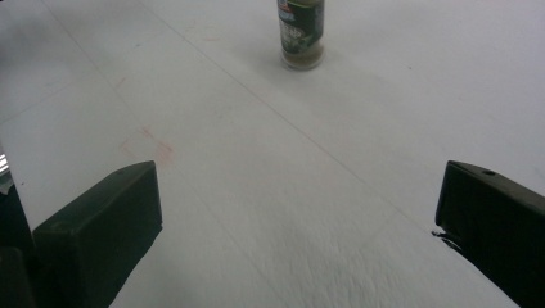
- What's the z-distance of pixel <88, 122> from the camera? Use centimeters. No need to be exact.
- The camera is 25 cm from pixel <88, 122>.
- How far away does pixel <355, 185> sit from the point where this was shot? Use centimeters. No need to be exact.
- I'd say 19 cm.
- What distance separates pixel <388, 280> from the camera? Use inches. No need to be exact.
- I'd estimate 6 in.
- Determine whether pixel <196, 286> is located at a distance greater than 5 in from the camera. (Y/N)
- Y
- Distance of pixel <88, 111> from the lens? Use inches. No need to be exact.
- Maybe 10 in.
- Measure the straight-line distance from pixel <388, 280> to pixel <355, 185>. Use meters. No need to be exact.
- Approximately 0.06 m.
